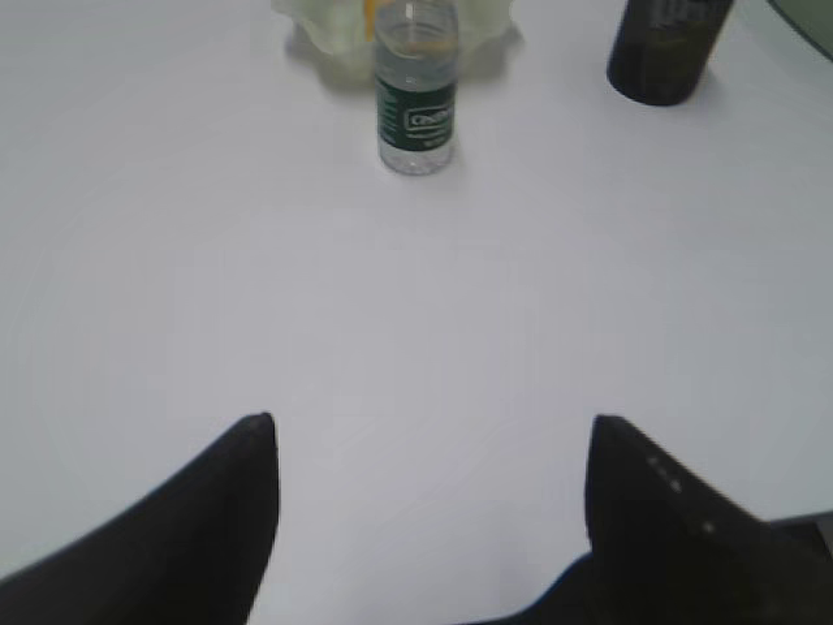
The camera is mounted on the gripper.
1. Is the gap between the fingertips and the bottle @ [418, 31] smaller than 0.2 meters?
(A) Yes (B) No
B
